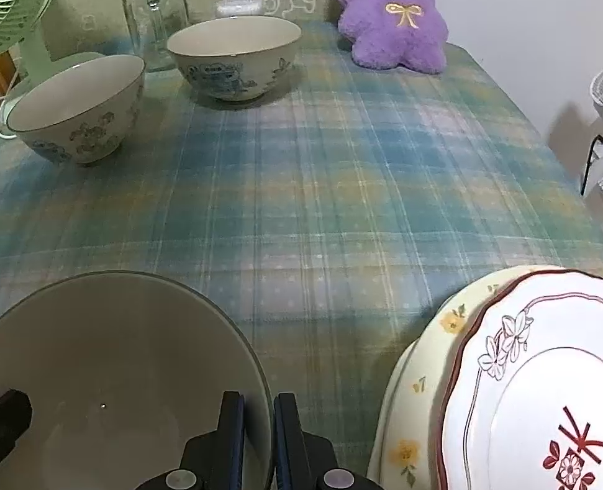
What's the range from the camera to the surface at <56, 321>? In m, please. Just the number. 0.131
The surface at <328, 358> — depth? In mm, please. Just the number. 188
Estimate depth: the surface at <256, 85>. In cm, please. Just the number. 31.1
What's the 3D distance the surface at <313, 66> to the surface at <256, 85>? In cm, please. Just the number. 13.2
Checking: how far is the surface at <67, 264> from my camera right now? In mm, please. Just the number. 223
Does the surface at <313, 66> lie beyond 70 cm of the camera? no
